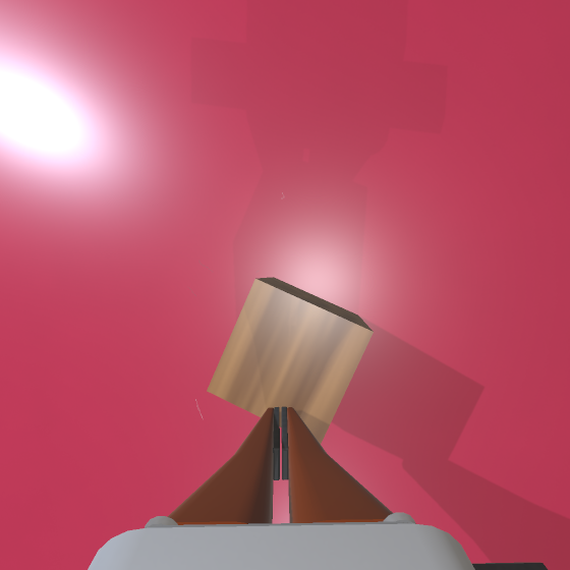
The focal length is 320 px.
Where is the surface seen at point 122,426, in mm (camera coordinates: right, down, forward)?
(-78, 69, 156)

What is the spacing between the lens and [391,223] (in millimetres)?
139

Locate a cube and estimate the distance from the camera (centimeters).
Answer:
[290,354], 10.4 centimeters

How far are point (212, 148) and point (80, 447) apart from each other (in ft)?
0.517

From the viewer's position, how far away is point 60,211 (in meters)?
0.155

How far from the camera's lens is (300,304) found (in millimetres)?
103

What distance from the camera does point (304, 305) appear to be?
0.103 m

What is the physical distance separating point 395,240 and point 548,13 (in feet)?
0.352

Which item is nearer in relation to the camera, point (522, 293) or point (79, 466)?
point (522, 293)

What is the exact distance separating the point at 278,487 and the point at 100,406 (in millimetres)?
94

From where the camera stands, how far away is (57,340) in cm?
15.8

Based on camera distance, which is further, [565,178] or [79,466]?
[79,466]

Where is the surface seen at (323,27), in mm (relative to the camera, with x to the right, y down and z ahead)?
(16, -111, 139)

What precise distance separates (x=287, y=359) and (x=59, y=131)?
0.506 feet

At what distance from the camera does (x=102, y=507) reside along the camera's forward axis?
6.25 inches

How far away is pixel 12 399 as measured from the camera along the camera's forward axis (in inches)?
6.38

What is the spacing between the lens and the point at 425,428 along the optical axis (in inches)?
5.53
